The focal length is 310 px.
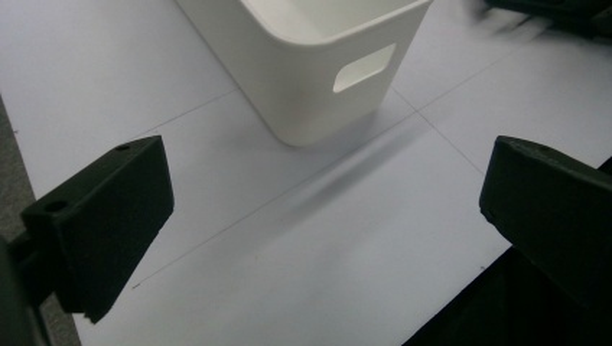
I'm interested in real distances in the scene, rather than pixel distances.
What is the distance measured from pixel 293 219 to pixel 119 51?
20.3 cm

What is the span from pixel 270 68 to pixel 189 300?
130 millimetres

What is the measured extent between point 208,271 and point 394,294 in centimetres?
10.5

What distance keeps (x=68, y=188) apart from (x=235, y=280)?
0.13m

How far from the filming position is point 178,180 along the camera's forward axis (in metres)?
0.20

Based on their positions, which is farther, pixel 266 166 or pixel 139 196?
pixel 266 166

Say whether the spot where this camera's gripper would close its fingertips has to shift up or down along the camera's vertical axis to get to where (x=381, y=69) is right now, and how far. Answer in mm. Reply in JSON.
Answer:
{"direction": "up", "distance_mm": 56}

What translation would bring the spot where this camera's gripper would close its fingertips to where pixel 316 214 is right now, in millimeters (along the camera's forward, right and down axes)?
(88, 2, 30)

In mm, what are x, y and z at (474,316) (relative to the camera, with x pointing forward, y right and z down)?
(170, 92, 78)

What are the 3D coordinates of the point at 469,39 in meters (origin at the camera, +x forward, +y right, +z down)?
(0.278, 0.146, -0.120)

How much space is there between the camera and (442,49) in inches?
10.66

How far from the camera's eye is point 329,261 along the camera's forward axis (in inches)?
7.17

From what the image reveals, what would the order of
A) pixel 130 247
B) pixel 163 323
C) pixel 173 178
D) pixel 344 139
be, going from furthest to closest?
pixel 344 139
pixel 173 178
pixel 163 323
pixel 130 247

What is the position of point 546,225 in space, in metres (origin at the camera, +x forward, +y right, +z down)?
(0.070, 0.054, 0.012)

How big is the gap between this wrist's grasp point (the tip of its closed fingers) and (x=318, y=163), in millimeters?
105

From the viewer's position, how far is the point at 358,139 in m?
0.22

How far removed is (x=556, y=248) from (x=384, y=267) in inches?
4.76

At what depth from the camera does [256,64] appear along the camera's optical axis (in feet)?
0.56

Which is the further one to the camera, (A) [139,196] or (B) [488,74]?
(B) [488,74]

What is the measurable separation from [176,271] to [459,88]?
243 millimetres

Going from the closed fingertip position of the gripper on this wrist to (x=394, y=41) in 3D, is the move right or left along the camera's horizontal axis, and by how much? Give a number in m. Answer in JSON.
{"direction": "right", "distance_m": 0.041}

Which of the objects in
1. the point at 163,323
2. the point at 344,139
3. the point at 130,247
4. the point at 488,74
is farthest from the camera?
the point at 488,74

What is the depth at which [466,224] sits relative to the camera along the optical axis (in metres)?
0.20

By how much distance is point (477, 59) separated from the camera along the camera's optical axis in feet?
0.88

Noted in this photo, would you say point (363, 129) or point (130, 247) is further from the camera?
point (363, 129)

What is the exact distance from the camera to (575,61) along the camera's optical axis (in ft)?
0.89

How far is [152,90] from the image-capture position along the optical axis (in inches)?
9.29
